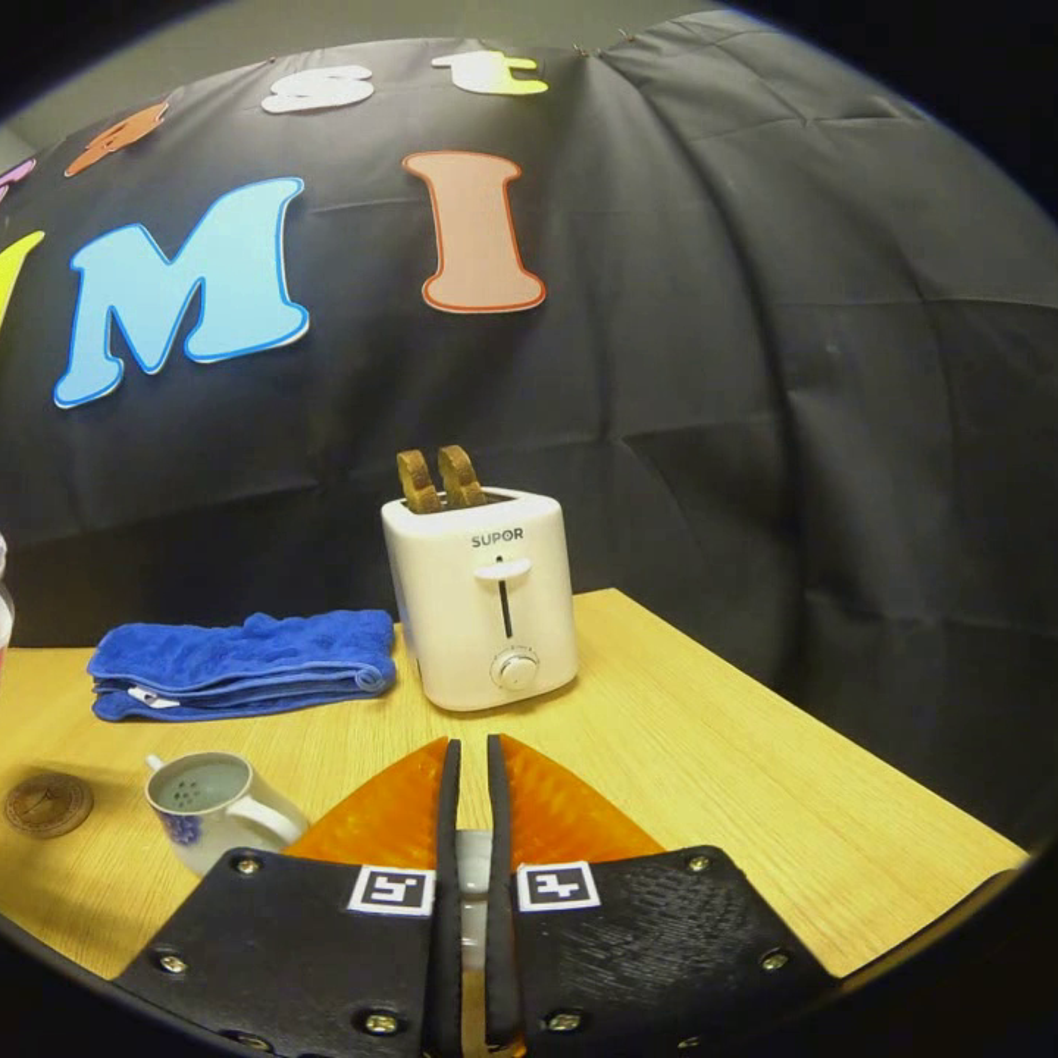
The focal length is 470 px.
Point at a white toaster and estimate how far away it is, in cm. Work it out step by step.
Location: (481, 595)
Endpoints: (398, 611), (571, 584)
Span in pixels = sqrt((571 - 398)^2 + (611 - 584)^2) = 175 px
Actual span ≈ 12.4 cm
Depth = focal length * actual span / span in pixels = 470 * 12.4 / 175 = 33.3 cm
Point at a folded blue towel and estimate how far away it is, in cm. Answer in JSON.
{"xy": [246, 661], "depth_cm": 38.0}
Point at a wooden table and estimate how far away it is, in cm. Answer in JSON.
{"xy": [731, 779], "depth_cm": 19.9}
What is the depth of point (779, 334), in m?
0.406
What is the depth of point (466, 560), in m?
0.302
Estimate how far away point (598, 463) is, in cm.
56.3
